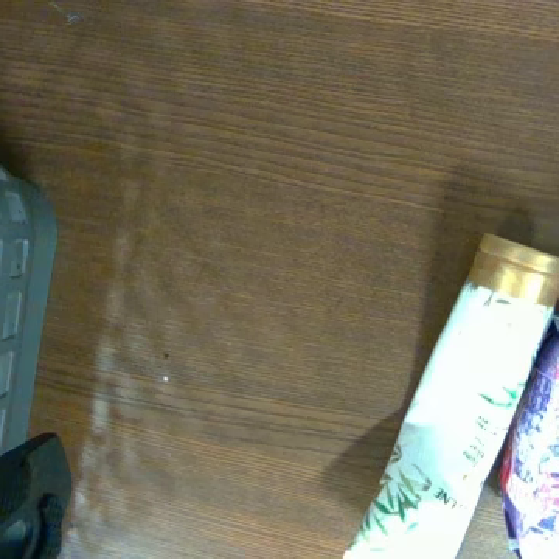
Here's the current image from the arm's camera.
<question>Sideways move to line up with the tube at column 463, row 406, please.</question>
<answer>7.8 cm to the right.</answer>
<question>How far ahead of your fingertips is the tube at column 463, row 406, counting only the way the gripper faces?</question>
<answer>14.6 cm.</answer>
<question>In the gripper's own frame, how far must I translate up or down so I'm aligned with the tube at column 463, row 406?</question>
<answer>11.0 cm down.</answer>
